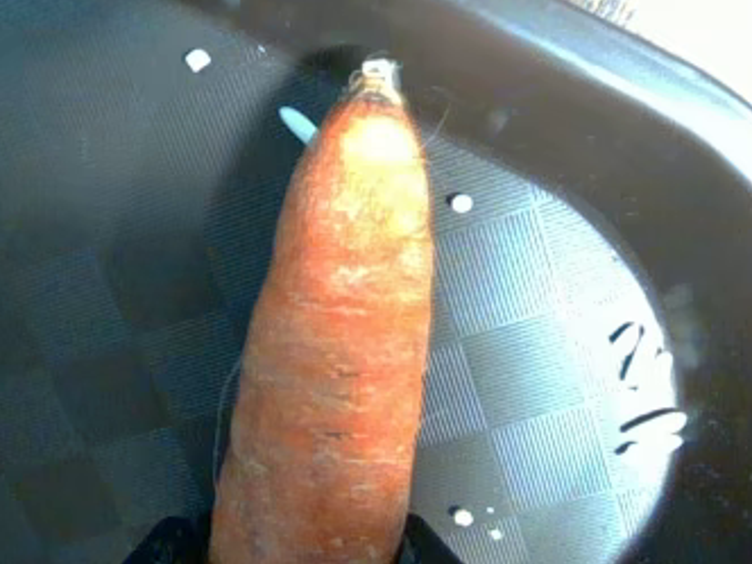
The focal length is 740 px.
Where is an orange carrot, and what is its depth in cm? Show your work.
Location: (309, 517)
Opposite edges: (244, 372), (419, 395)
Size in pixels = √((419 − 244)² + (395 − 372)²) = 177 px
Physical size ≈ 1.8 cm
Depth = focal length × physical size ÷ size in pixels = 740 × 1.8 ÷ 177 = 7.5 cm
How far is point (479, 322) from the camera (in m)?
0.085
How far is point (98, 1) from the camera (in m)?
0.079
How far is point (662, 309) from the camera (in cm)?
8.2
